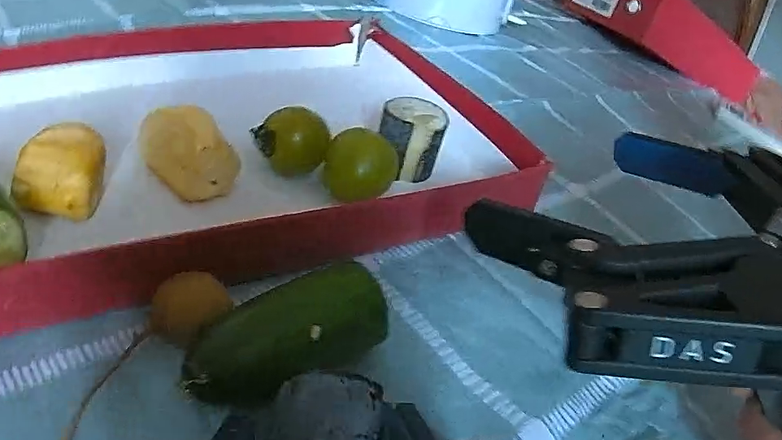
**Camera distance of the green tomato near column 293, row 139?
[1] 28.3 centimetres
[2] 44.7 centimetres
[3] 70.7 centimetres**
1

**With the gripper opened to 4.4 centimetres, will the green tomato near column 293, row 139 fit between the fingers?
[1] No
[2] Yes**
2

